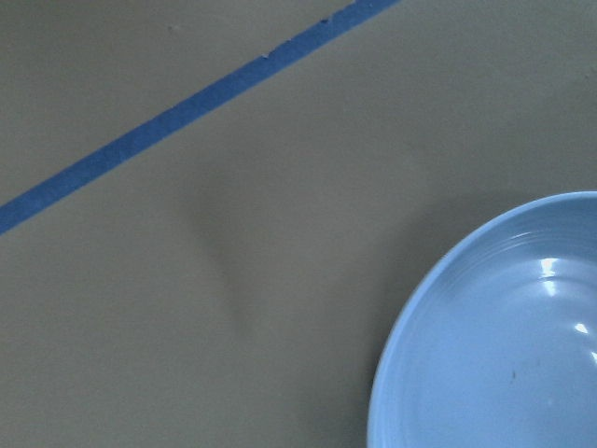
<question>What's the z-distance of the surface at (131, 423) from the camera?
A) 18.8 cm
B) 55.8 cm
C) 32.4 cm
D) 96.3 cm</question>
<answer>A)</answer>
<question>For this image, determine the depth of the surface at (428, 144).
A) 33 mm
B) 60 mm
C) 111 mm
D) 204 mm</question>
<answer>D)</answer>
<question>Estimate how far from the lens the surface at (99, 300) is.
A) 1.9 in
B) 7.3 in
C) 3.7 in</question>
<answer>B)</answer>
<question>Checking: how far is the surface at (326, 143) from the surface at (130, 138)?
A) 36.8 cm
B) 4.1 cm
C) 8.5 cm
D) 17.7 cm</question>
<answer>C)</answer>
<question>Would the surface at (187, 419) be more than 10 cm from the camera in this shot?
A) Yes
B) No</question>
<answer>A)</answer>
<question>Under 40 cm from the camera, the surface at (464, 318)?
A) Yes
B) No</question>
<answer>A)</answer>
